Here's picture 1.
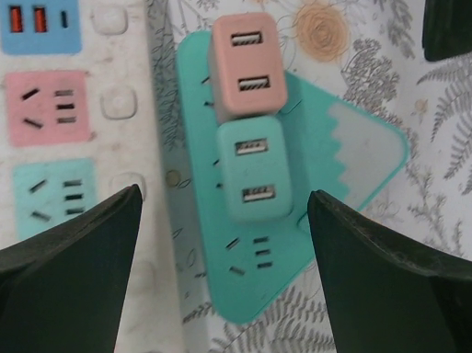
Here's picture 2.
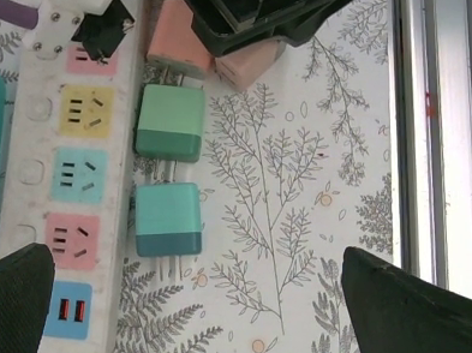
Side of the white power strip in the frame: left.
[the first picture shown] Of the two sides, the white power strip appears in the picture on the left.
